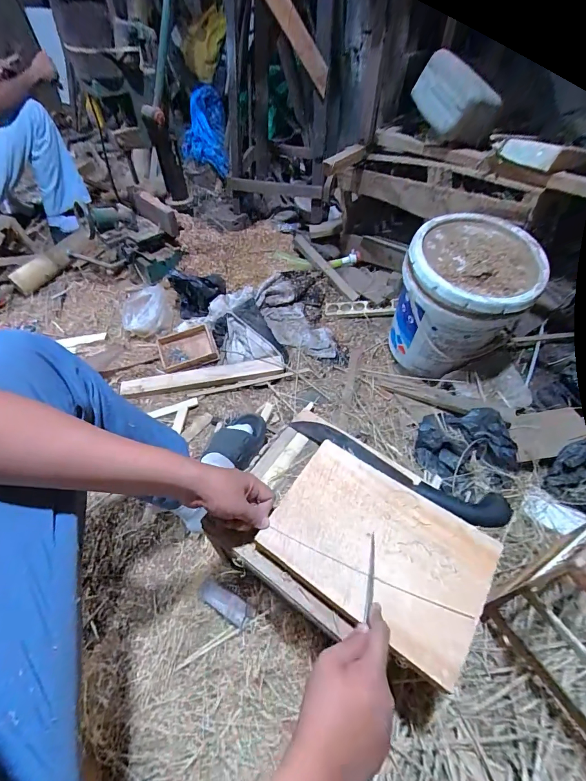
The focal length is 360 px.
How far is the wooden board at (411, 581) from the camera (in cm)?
49.5
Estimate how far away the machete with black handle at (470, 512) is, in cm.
58.7
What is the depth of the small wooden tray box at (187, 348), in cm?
106.2
